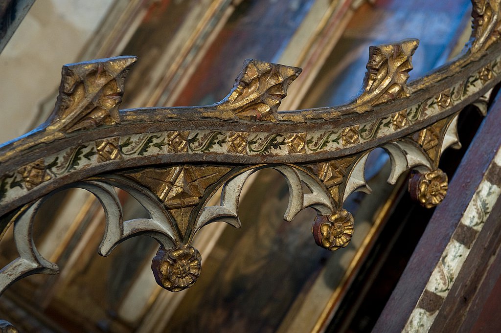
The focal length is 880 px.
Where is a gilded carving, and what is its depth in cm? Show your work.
Position in the image: (180, 187)
Endpoints: (124, 173), (230, 168)
Size in the image = √((230 - 124)² + (173 - 168)²) = 106 px
Actual size ≈ 14.4 cm
Depth = focal length · actual size / size in the image = 880 · 14.4 / 106 = 119.5 cm
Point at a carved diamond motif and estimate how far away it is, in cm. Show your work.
Position in the image: (34, 173)
Endpoints: (23, 180), (45, 167)
Size in the image = √((45 - 23)² + (180 - 167)²) = 26 px
Actual size ≈ 3.0 cm
Depth = focal length · actual size / size in the image = 880 · 3.0 / 26 = 101.5 cm
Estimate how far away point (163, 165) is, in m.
1.169
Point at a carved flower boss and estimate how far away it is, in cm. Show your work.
Position in the image: (176, 268)
Endpoints: (154, 275), (201, 259)
Size in the image = √((201 - 154)² + (275 - 259)²) = 50 px
Actual size ≈ 6.7 cm
Depth = focal length · actual size / size in the image = 880 · 6.7 / 50 = 117.9 cm
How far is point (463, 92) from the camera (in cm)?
146.4
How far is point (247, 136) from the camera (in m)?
1.228
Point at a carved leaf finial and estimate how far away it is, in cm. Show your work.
Position in the image: (90, 94)
Endpoints: (54, 130), (127, 55)
Size in the image = √((127 - 54)² + (130 - 55)²) = 105 px
Actual size ≈ 12.8 cm
Depth = focal length · actual size / size in the image = 880 · 12.8 / 105 = 107.3 cm
